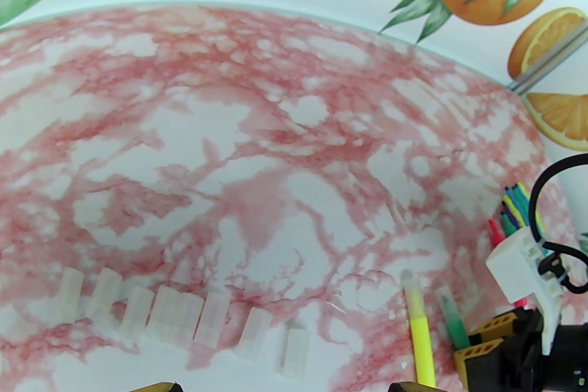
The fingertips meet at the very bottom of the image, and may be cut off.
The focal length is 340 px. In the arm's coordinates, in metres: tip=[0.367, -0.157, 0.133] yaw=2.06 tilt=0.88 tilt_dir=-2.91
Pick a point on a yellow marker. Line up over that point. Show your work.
Yellow marker: pixel (506, 199)
Spot straight below the gripper: (211, 373)
Offset right in the picture ≈ 0.368 m
Offset up in the picture ≈ 0.185 m
Picture right, in the arm's axes = (cos(yaw), sin(yaw)) = (cos(2.06), sin(2.06)) = (-0.470, 0.883)
Picture up, in the arm's axes = (-sin(yaw), cos(yaw)) = (-0.883, -0.470)
Move = offset right × picture right + offset up × picture up = 0.368 × (-0.470, 0.883) + 0.185 × (-0.883, -0.470) = (-0.336, 0.238) m
Target = tip + move = (0.367, -0.157) + (-0.336, 0.238) = (0.031, 0.081) m
Distance to move = √((-0.336)² + 0.238²) = 0.412 m
Already lined up (within 0.02 m)? 0.412 ≥ 0.02, so no
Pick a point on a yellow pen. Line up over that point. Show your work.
Yellow pen: pixel (423, 353)
Spot straight below the gripper: (211, 373)
Offset right in the picture ≈ 0.171 m
Offset up in the picture ≈ 0.005 m
Picture right, in the arm's axes = (cos(yaw), sin(yaw)) = (cos(2.06), sin(2.06)) = (-0.470, 0.883)
Picture up, in the arm's axes = (-sin(yaw), cos(yaw)) = (-0.883, -0.470)
Move = offset right × picture right + offset up × picture up = 0.171 × (-0.470, 0.883) + 0.005 × (-0.883, -0.470) = (-0.085, 0.149) m
Target = tip + move = (0.367, -0.157) + (-0.085, 0.149) = (0.282, -0.008) m
Distance to move = √((-0.085)² + 0.149²) = 0.172 m
Already lined up (within 0.02 m)? 0.172 ≥ 0.02, so no
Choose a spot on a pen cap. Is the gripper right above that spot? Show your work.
Pen cap: pixel (410, 283)
Spot straight below the gripper: (211, 373)
Offset right in the picture ≈ 0.162 m
Offset up in the picture ≈ 0.068 m
Picture right, in the arm's axes = (cos(yaw), sin(yaw)) = (cos(2.06), sin(2.06)) = (-0.470, 0.883)
Picture up, in the arm's axes = (-sin(yaw), cos(yaw)) = (-0.883, -0.470)
Move = offset right × picture right + offset up × picture up = 0.162 × (-0.470, 0.883) + 0.068 × (-0.883, -0.470) = (-0.136, 0.111) m
Target = tip + move = (0.367, -0.157) + (-0.136, 0.111) = (0.231, -0.046) m
Distance to move = √((-0.136)² + 0.111²) = 0.176 m
Lined up (within 0.02 m)? 0.176 ≥ 0.02, so no
